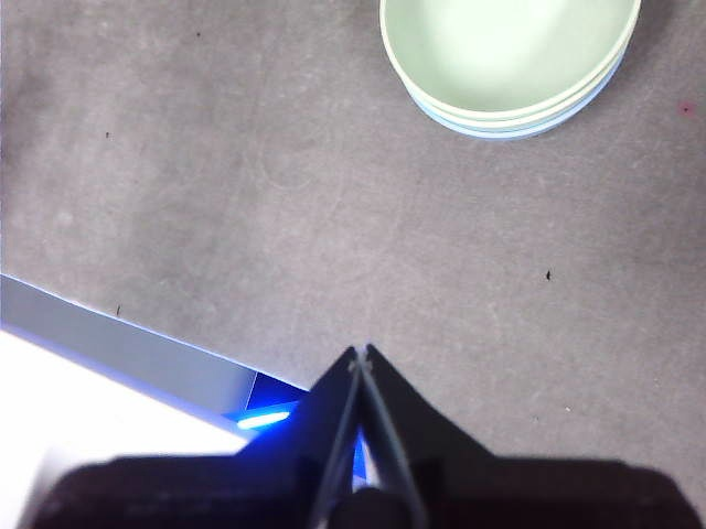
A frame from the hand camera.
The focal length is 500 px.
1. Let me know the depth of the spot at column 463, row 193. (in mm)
About 353 millimetres.
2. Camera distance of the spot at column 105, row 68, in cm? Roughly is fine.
About 46 centimetres.
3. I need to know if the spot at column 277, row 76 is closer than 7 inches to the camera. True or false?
False.
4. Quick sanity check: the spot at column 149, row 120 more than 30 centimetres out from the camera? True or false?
True.
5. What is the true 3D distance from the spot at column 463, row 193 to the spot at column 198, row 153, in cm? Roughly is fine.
About 22 centimetres.
